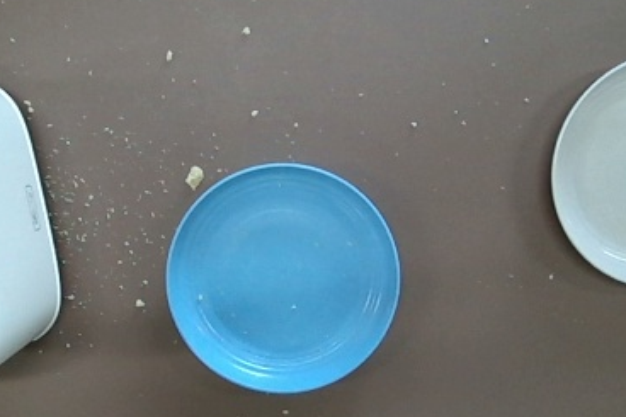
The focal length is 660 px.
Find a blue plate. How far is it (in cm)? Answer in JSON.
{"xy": [281, 262], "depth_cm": 57.8}
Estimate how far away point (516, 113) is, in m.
0.563
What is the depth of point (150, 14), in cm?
55.8
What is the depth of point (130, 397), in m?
0.600
